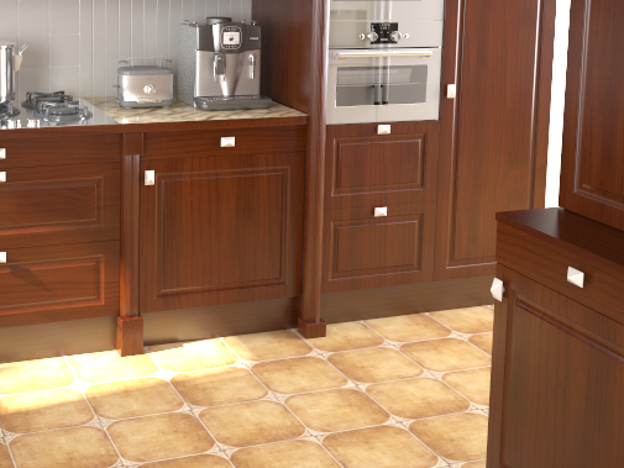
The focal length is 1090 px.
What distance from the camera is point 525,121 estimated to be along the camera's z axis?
14.2 ft

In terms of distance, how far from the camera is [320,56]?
12.5 feet

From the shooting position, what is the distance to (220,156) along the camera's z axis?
382cm

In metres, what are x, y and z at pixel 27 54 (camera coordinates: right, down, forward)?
(-1.07, -0.67, 4.01)

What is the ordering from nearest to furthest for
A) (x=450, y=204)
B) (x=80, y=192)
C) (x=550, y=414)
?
(x=550, y=414) < (x=80, y=192) < (x=450, y=204)

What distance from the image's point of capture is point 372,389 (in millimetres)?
3646

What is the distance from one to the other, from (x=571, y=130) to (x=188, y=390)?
1559 mm

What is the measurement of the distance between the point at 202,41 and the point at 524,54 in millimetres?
1268

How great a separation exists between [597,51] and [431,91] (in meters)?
1.60

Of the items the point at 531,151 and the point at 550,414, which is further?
the point at 531,151

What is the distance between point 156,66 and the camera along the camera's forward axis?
3.94m

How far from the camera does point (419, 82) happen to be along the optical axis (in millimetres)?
4086

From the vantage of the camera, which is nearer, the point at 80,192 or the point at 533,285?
the point at 533,285

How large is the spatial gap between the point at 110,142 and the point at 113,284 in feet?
1.63

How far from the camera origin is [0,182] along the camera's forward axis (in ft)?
11.6

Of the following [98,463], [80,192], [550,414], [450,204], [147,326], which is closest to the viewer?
[550,414]

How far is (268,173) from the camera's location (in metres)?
3.92

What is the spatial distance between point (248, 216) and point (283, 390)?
0.66 m

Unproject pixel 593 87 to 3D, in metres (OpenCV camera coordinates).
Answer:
(0.66, -0.34, 2.57)

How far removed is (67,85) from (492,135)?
1653 mm

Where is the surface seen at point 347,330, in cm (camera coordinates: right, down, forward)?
(13, 35, 416)

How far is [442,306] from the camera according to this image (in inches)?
173

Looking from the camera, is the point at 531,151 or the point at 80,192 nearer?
the point at 80,192
